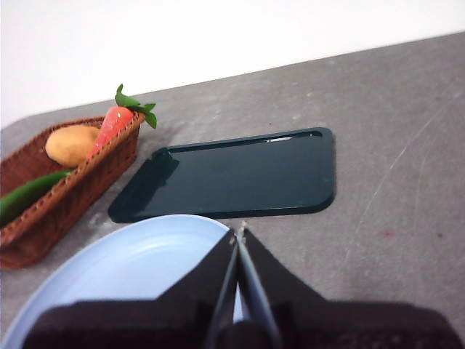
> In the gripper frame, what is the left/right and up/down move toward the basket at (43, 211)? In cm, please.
The gripper should go 19.5 cm to the left and 8.4 cm down.
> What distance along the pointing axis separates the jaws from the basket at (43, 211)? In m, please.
0.180 m forward.
